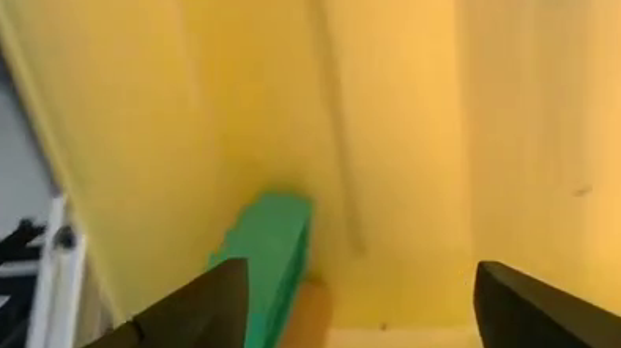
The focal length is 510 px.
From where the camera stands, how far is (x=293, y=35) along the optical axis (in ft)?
0.531

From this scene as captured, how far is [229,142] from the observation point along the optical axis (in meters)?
0.181

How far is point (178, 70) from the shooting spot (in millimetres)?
173

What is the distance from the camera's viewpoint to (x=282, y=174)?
7.20 inches

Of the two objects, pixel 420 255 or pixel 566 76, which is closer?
pixel 566 76

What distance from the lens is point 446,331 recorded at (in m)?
0.197

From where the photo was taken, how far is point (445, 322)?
19.6 centimetres

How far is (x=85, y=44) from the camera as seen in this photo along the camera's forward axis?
0.576 ft

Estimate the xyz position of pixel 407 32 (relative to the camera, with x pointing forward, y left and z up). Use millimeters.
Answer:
(155, -29, 43)

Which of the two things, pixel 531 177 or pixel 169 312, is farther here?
pixel 531 177

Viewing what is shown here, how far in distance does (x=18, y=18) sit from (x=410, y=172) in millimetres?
143

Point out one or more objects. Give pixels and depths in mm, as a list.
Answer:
- green block (267,285): 147 mm

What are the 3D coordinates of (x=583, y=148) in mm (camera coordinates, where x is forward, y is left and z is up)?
(160, -86, 8)

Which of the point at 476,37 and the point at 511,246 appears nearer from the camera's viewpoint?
the point at 476,37

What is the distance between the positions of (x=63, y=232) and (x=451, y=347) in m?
0.159

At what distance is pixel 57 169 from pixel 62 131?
0.064 feet

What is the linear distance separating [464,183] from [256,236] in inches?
2.82

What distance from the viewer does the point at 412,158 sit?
171mm
